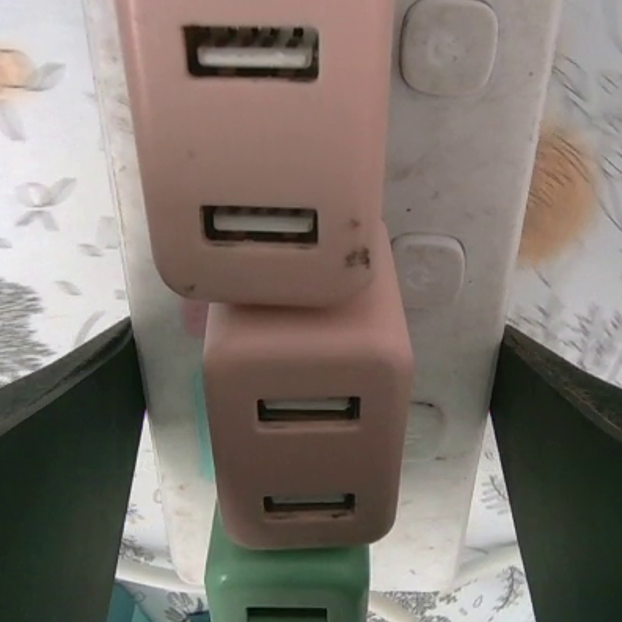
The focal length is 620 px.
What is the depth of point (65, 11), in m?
0.135
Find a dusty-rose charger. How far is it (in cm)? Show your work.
Pixel: (308, 413)
Opposite edges: (206, 407), (412, 381)
Apparent size = √((412 − 206)² + (407 − 381)²) = 208 px
Real size ≈ 3.0 cm
Distance from the camera = focal length × real size / apparent size = 620 × 3.0 / 208 = 8.9 cm
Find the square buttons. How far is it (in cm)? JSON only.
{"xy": [448, 46], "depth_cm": 9.8}
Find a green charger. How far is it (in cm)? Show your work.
Pixel: (286, 600)
Opposite edges: (206, 572), (368, 572)
Apparent size = 368 − 206 = 162 px
Real size ≈ 2.8 cm
Distance from the camera = focal length × real size / apparent size = 620 × 2.8 / 162 = 10.7 cm
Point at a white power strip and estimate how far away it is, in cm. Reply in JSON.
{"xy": [522, 195], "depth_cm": 11.2}
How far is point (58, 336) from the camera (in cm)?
18.5
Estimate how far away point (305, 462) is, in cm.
9.5
